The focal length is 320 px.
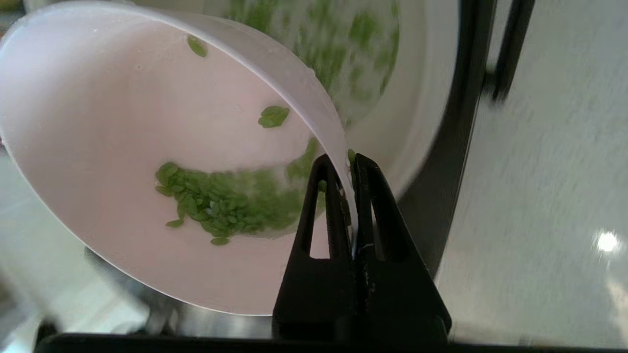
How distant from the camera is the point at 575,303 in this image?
1.067 feet

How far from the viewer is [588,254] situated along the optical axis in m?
0.300

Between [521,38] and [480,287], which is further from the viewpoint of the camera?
[480,287]

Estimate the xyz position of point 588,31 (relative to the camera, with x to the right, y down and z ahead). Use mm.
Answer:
(206, -109, 237)

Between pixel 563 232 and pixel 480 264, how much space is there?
8.3cm

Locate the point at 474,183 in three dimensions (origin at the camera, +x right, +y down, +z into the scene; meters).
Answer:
(0.158, 0.006, 0.312)

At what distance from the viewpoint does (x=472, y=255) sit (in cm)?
34.3

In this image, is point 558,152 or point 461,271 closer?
point 558,152

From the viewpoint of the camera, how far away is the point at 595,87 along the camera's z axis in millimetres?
250

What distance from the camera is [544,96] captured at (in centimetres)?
26.3

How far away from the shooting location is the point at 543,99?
26.5 centimetres

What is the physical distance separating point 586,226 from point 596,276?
0.059 metres

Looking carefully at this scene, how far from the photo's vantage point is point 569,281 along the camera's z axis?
1.041 feet

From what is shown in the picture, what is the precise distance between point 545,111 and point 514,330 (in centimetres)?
25.3

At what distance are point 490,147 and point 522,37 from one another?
95 millimetres

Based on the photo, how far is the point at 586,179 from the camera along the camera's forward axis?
27.6cm
